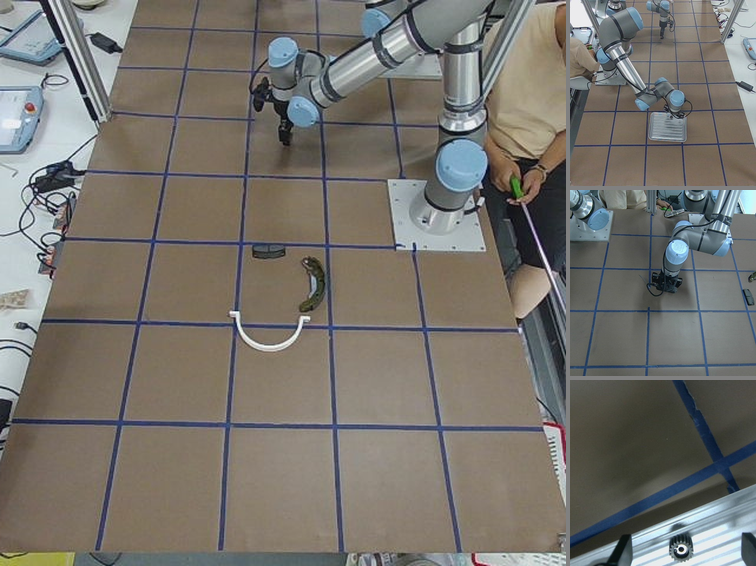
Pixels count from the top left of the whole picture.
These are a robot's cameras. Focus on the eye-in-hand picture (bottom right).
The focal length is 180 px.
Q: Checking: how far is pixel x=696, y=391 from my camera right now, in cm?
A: Roughly 15.3 centimetres.
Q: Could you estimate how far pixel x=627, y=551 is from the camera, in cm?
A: Roughly 13.4 centimetres.
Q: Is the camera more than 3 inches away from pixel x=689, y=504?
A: Yep.
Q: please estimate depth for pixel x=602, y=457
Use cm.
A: Roughly 16.8 centimetres.
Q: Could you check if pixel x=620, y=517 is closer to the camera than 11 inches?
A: Yep.
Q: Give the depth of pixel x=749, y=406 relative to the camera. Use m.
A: Roughly 0.149 metres.
